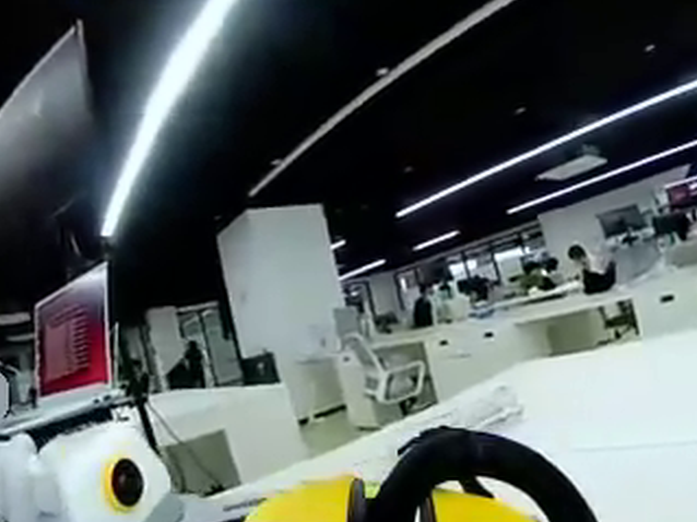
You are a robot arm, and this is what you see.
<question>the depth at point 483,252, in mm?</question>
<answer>4917 mm.</answer>
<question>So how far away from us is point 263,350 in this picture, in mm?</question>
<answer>4891 mm.</answer>
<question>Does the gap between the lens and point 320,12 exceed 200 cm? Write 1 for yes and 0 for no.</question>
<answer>1</answer>
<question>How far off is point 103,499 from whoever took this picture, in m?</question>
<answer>0.168 m.</answer>
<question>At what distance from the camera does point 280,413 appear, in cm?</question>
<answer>215.5 cm.</answer>
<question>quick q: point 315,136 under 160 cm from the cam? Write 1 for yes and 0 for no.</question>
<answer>0</answer>
